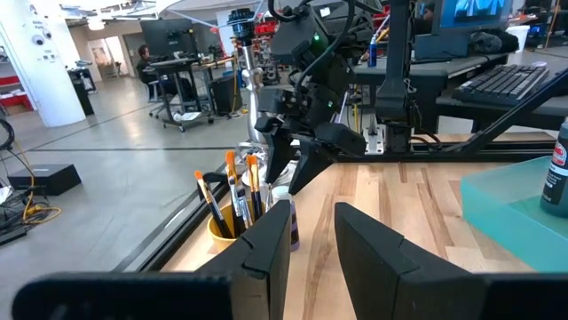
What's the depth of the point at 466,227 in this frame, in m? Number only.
0.434
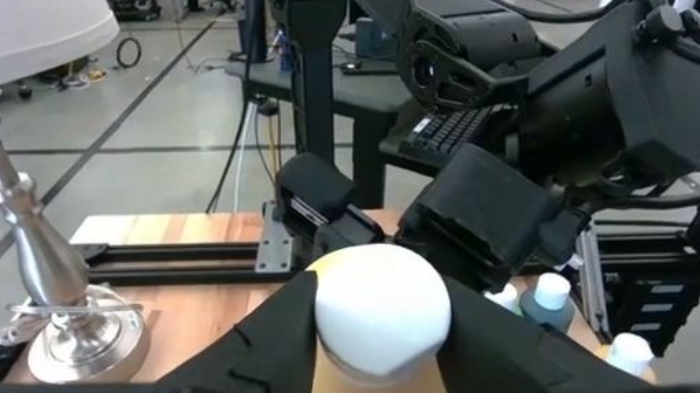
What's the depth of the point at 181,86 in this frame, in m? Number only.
3.779
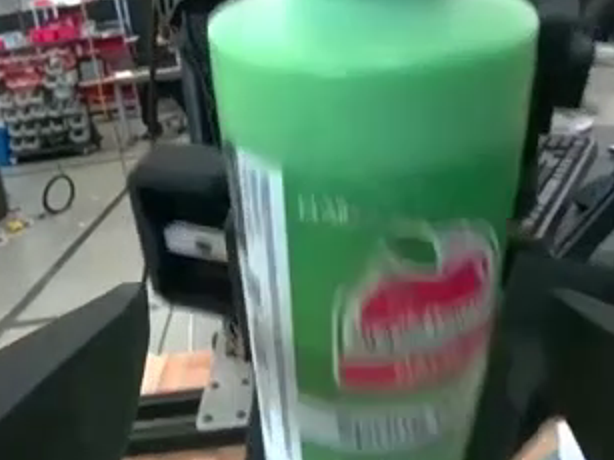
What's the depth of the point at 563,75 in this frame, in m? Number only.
0.163
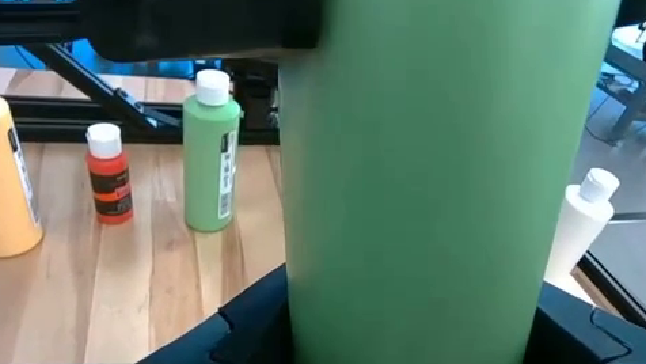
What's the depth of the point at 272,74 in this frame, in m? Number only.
0.569
